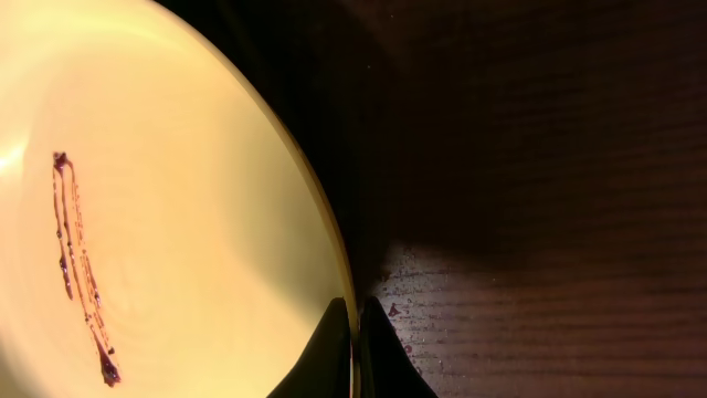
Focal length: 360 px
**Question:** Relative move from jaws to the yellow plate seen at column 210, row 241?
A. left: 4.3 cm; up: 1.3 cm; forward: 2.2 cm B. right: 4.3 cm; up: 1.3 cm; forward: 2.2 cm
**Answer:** A.

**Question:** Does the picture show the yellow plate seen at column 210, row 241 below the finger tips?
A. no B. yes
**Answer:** A.

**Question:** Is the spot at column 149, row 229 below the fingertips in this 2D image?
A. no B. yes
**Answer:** A.

